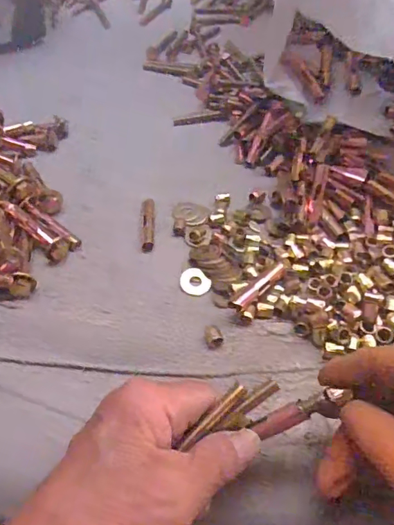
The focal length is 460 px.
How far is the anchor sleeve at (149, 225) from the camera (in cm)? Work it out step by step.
Endpoints: (148, 198), (148, 252)
Real size ~ 4.1 cm
Size in pixels = 252 - 198 = 54 px
Depth = focal length * real size / size in pixels = 460 * 4.1 / 54 = 34.9 cm
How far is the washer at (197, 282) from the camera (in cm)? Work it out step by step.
Endpoints: (179, 282), (211, 282)
Real size ~ 2.2 cm
Size in pixels = 211 - 179 = 32 px
Depth = focal length * real size / size in pixels = 460 * 2.2 / 32 = 31.6 cm
